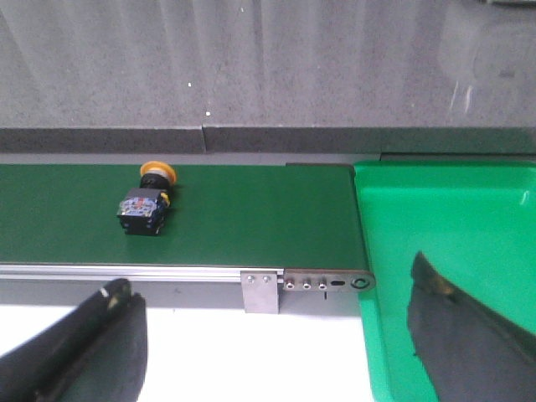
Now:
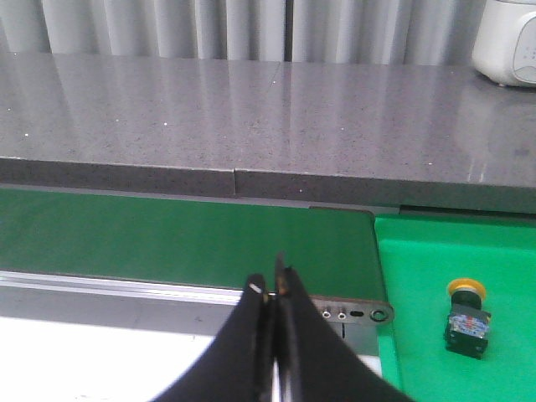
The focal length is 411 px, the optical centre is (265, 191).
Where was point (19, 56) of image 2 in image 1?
out of view
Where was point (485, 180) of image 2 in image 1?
[469, 120]
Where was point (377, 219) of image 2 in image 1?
[357, 168]
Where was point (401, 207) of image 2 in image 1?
[382, 154]
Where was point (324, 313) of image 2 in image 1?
[304, 285]
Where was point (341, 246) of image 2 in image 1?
[319, 208]
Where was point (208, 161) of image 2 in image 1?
[173, 117]
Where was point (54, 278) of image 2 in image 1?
[15, 268]
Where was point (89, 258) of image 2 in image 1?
[50, 242]
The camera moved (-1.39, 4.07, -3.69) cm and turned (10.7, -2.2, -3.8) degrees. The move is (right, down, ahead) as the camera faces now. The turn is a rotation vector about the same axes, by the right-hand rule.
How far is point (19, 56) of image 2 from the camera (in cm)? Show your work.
In image 1: out of view, so can't triangulate
Depth ≈ 113.2 cm
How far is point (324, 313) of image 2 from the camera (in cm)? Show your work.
In image 1: (304, 285)
Lens distortion: small
With the camera's turn undone = (304, 285) rotated by (-10.7, 2.2, 3.8) degrees = (314, 374)
Parallax in y = 374 - 313 = 61 px
Pixels from centre = 374 - 191 = 183 px
Depth = (focal length · move down - pixels from centre · move ahead) / parallax = (411 · 4.07 - 183 · (-3.69)) / 61 = (1672.77 - (-675.27)) / 61 = 2348.04 / 61 = 38.5 cm
